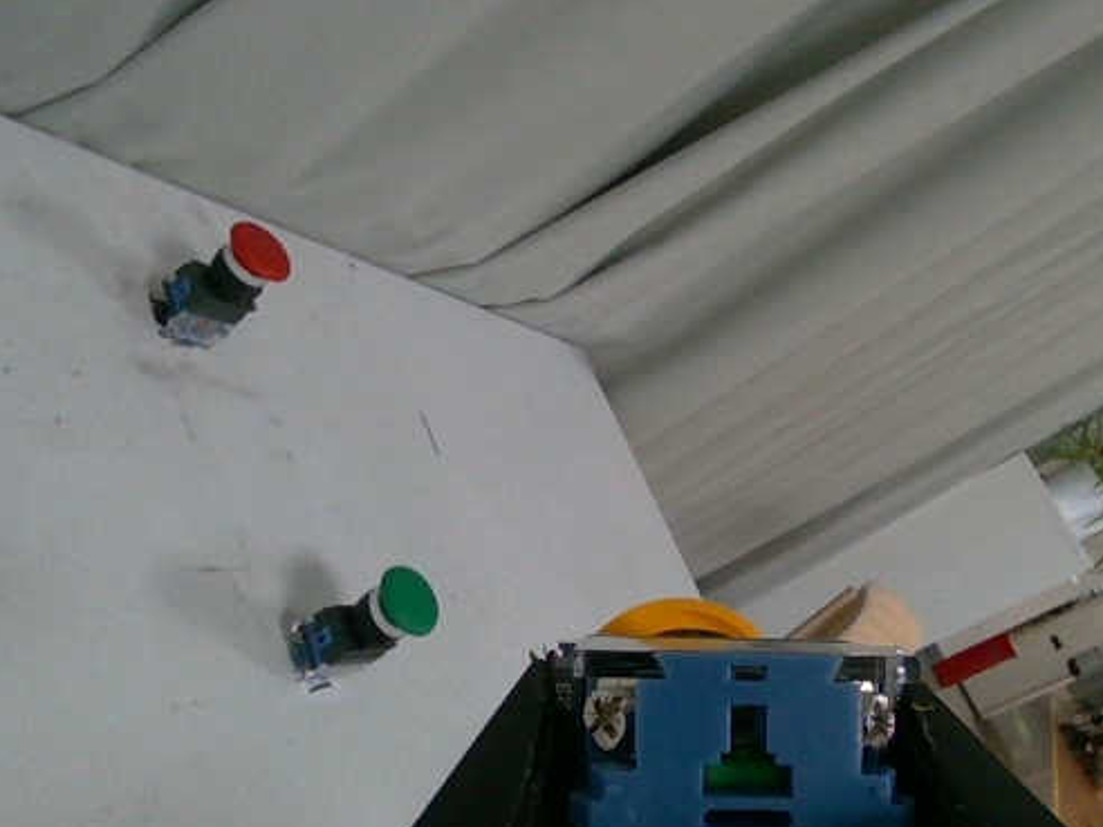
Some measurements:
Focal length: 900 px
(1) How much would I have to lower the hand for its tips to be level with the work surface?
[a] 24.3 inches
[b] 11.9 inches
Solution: b
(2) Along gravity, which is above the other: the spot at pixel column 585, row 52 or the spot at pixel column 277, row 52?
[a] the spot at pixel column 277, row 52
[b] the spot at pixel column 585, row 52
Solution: b
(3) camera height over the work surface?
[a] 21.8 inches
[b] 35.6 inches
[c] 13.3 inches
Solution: c
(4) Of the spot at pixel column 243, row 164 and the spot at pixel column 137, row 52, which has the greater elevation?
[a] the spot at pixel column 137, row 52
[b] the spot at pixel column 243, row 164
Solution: a
